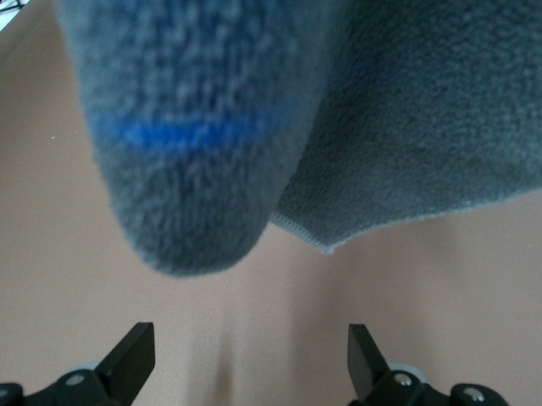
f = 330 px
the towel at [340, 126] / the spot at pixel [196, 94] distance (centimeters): 6.3
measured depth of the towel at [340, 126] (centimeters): 12.4
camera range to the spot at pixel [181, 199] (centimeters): 9.1
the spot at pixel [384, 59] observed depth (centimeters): 10.7
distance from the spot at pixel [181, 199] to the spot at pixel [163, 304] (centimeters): 19.7
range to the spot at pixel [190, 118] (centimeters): 8.1
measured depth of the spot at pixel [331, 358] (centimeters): 23.8
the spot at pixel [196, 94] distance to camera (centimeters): 7.9
